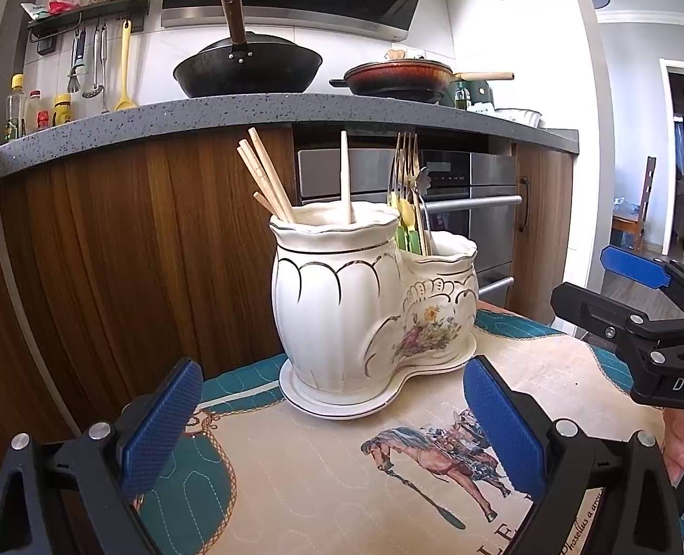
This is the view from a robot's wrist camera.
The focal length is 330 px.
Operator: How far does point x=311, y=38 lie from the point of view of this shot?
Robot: 919 millimetres
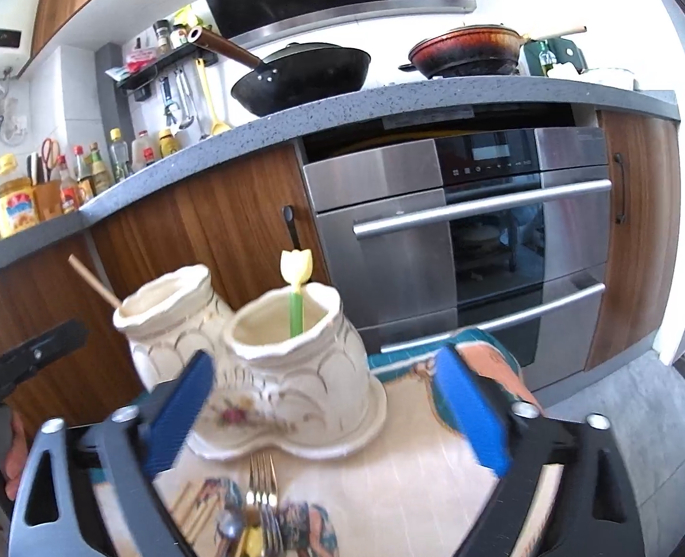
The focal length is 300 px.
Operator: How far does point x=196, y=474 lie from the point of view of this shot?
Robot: 196 millimetres
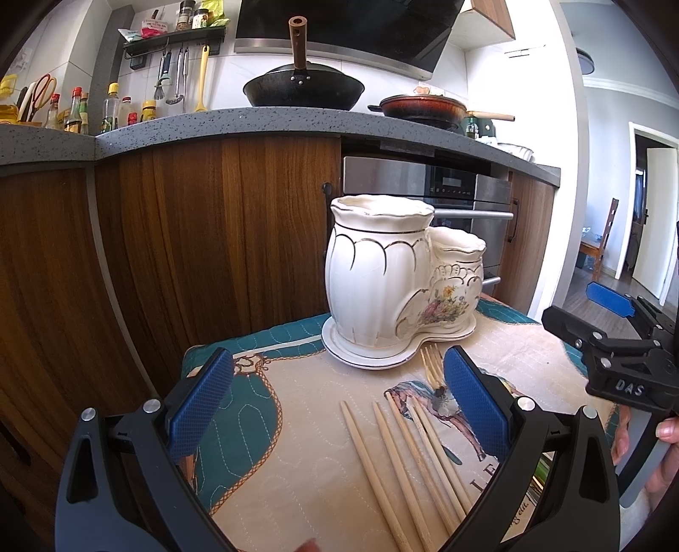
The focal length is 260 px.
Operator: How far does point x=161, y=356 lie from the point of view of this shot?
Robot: 450 millimetres
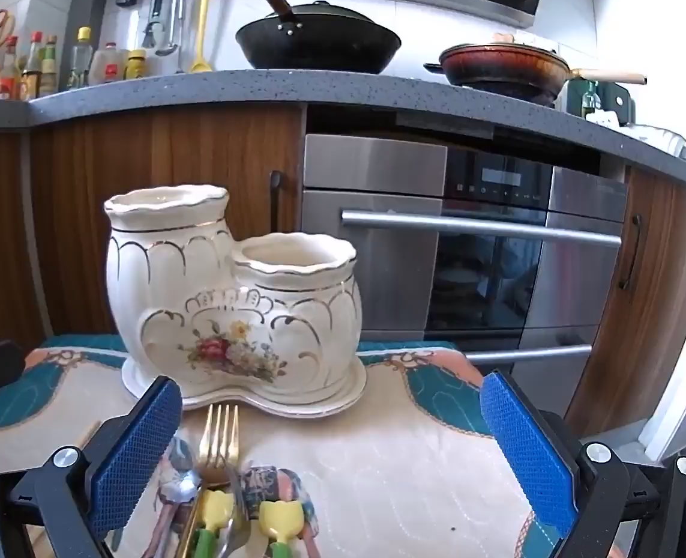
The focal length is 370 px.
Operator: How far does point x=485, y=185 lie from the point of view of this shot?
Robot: 514 millimetres
